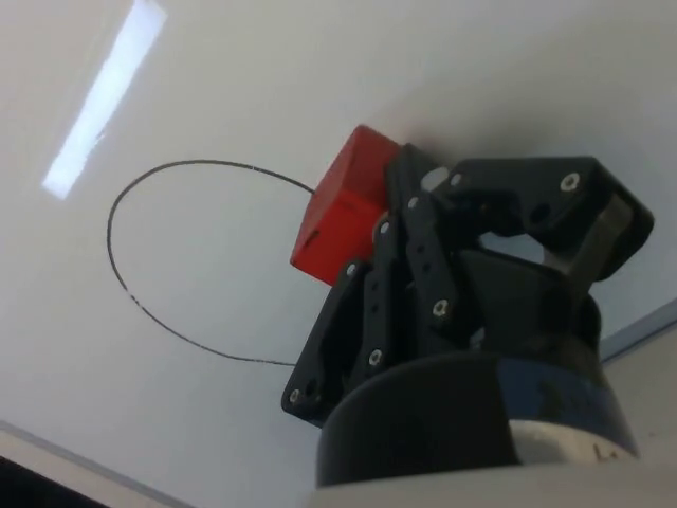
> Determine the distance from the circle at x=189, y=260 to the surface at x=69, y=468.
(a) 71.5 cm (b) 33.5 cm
b
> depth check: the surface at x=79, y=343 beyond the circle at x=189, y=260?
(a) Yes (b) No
a
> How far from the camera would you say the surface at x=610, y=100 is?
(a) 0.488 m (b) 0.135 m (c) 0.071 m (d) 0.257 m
d
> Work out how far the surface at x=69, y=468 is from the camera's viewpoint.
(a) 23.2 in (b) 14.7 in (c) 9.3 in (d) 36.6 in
a
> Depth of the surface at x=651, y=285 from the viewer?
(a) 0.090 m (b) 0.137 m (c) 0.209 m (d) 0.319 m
d
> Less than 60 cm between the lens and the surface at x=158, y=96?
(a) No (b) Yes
b
